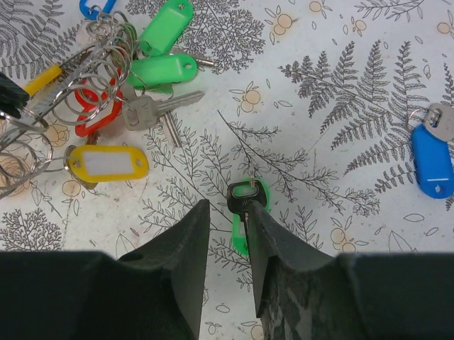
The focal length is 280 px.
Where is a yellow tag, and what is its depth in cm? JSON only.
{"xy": [95, 163], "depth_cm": 15.4}
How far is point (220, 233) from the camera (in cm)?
17.6
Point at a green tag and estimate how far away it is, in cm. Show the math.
Location: (169, 23)
Endpoints: (153, 18), (179, 36)
Apparent span = sqrt((179 - 153)^2 + (36 - 18)^2) = 32 px
Real span: about 2.3 cm
Depth = focal length * real span / apparent span = 280 * 2.3 / 32 = 20.1 cm
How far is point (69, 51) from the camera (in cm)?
19.5
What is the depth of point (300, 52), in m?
0.189
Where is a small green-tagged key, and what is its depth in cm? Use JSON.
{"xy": [242, 194], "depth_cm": 17.4}
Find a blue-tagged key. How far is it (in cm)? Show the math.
Location: (433, 157)
Endpoints: (429, 133), (438, 199)
Apparent span = sqrt((438 - 429)^2 + (199 - 133)^2) = 67 px
Real span: about 4.2 cm
Depth = focal length * real span / apparent span = 280 * 4.2 / 67 = 17.6 cm
